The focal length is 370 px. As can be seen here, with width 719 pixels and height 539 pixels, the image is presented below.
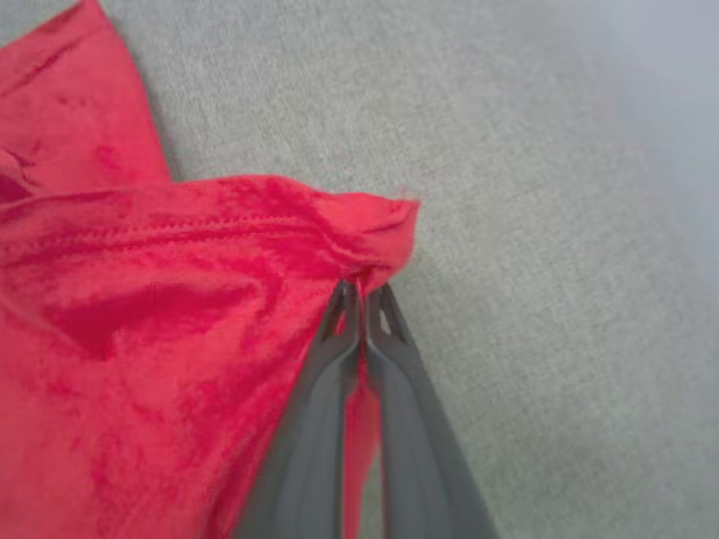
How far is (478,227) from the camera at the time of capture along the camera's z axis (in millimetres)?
171

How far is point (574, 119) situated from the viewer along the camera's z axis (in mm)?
198

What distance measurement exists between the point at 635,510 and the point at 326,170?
205 mm

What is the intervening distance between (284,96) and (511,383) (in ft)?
0.546

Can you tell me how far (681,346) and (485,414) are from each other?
11.4 cm

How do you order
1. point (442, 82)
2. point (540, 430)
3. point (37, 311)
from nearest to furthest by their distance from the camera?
point (37, 311)
point (540, 430)
point (442, 82)

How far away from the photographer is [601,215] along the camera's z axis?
0.611 ft

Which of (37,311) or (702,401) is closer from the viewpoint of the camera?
(37,311)

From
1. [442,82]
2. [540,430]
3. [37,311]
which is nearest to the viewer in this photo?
[37,311]

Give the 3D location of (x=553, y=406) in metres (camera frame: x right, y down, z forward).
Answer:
(0.085, 0.060, 0.159)

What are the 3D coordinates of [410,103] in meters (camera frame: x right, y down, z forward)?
(0.026, -0.082, 0.181)

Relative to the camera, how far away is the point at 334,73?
0.584 feet

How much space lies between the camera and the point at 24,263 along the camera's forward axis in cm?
13.5

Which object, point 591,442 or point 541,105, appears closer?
point 591,442

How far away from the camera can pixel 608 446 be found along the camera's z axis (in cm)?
15.9

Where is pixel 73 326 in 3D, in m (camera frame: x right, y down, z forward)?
(-0.106, 0.021, 0.133)

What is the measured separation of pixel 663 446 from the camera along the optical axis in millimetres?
165

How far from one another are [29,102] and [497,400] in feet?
0.792

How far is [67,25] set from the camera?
0.158 metres

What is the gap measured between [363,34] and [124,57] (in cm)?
11.4

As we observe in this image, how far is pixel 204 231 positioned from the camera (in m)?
0.139

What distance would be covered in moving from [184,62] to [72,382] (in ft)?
0.479
